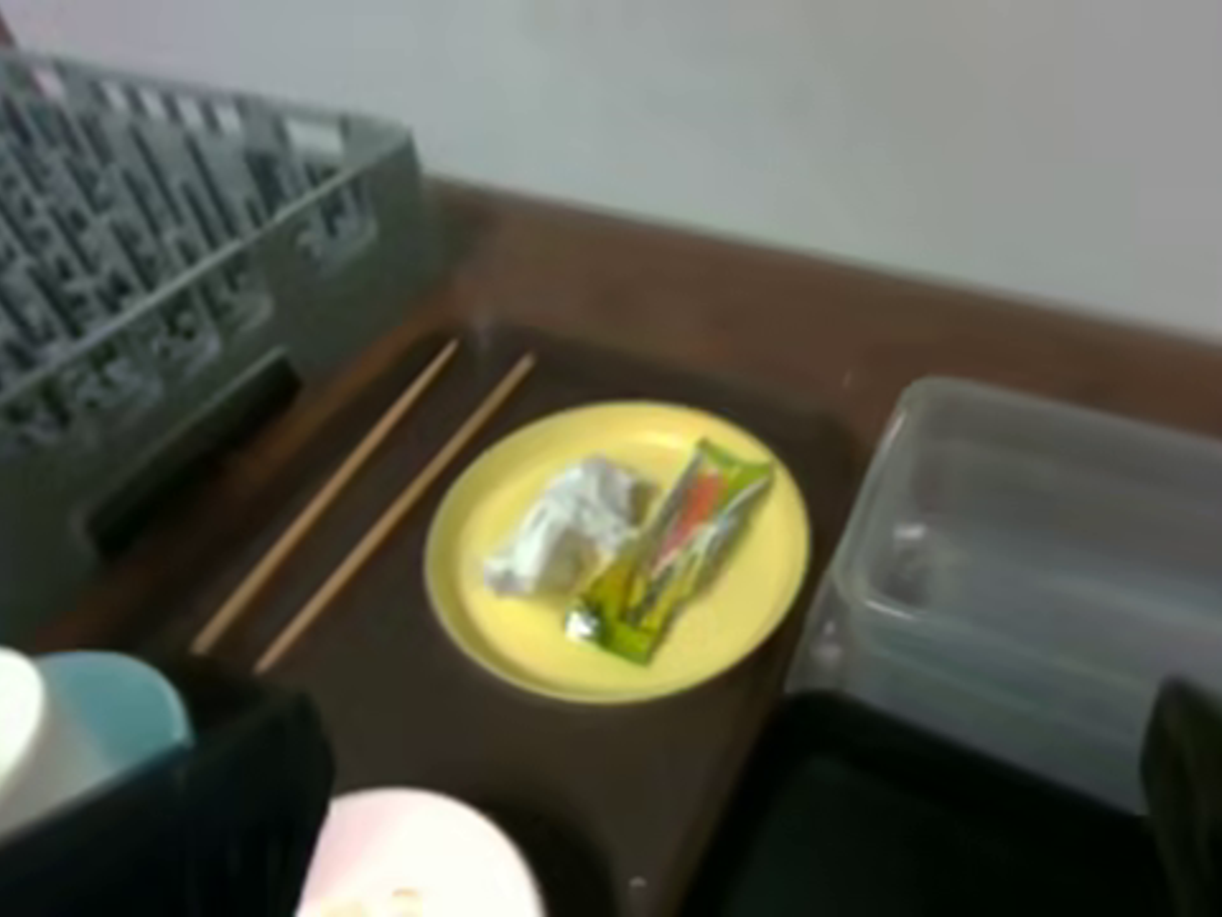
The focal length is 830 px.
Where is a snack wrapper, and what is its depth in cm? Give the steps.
Location: (663, 569)
Edge pixels: (645, 530), (708, 578)
Size in pixels = √((708 − 645)² + (578 − 530)²) = 79 px
Real size ≈ 3.8 cm
Depth = focal length × real size / size in pixels = 830 × 3.8 / 79 = 39.9 cm
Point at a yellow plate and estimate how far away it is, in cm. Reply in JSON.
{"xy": [640, 434], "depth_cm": 46.9}
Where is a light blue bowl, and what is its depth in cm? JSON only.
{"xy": [120, 699], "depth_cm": 31.8}
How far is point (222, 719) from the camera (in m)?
0.355
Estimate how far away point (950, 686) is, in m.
0.299
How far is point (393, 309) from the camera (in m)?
0.576
